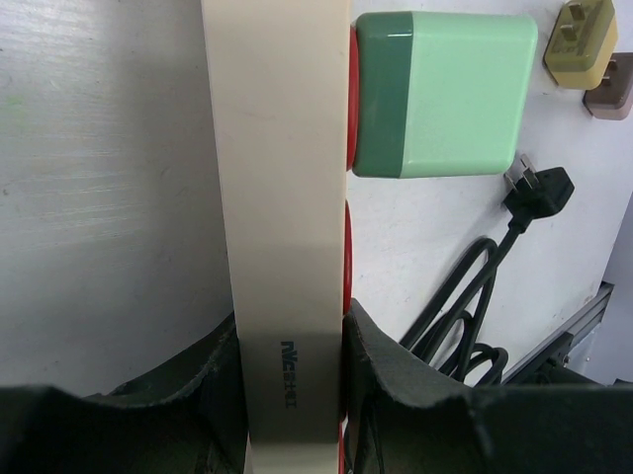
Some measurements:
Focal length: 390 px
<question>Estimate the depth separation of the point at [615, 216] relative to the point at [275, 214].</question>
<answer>44.0 centimeters.</answer>
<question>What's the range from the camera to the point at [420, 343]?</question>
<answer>24.7 centimeters.</answer>
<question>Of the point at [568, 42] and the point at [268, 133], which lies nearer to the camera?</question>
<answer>The point at [268, 133].</answer>
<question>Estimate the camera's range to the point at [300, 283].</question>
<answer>9.7 centimeters.</answer>
